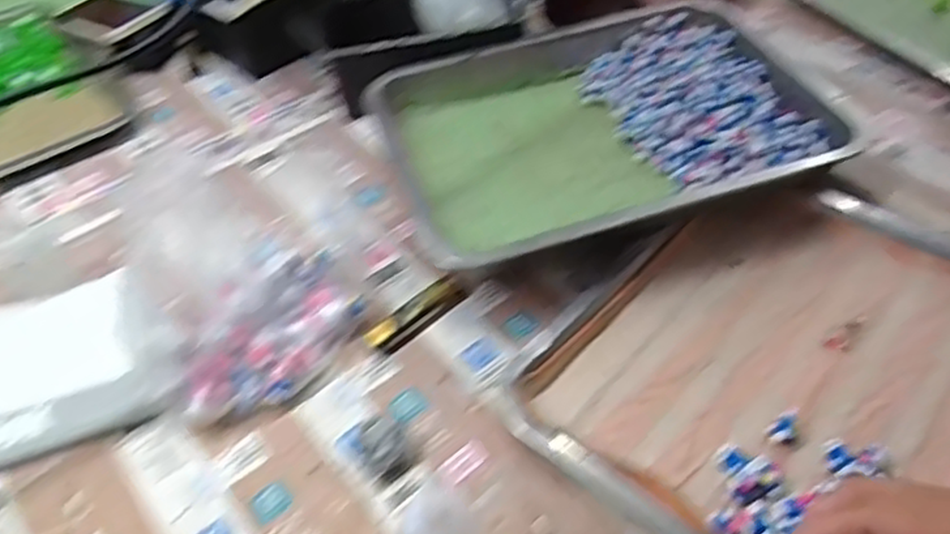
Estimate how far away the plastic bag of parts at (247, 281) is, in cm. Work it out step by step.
Opposite edges: (121, 191), (329, 365)
Actual size ~ 17.7 cm
Size in pixels = sqrt((329 - 121)**2 + (365 - 191)**2) = 271 px
Focal length ~ 750 px
Depth = focal length * actual size / size in pixels = 750 * 17.7 / 271 = 49.0 cm
